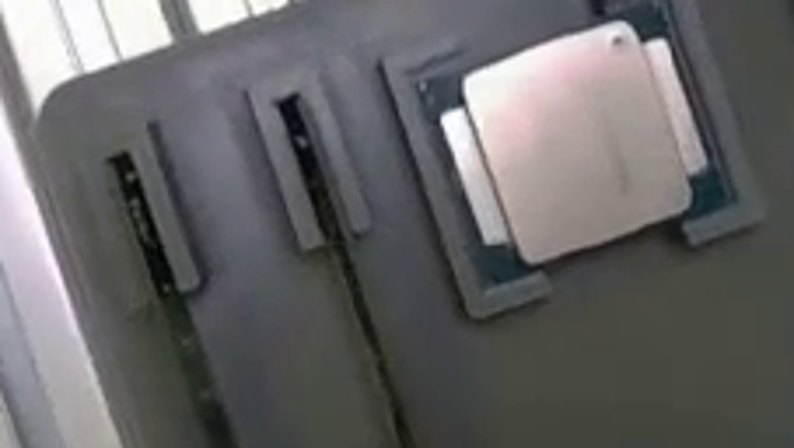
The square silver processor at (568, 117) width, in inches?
Approximately 1.7 in
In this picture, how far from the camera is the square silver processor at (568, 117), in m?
Approximately 0.280 m
